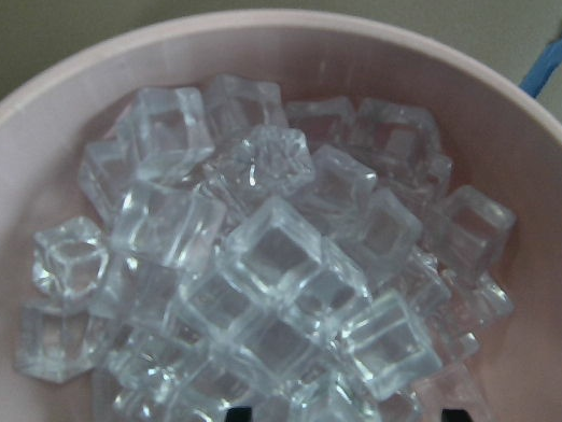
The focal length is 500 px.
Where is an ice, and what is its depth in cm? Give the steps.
Location: (71, 254)
Edge pixels: (67, 309), (73, 219)
Apparent size = sqrt((73 - 67)^2 + (309 - 219)^2) = 90 px
Real size ≈ 2.9 cm
Depth = focal length * real size / apparent size = 500 * 2.9 / 90 = 16.1 cm
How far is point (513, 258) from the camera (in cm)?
17.6
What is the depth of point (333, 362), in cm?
16.0
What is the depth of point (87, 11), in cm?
19.6
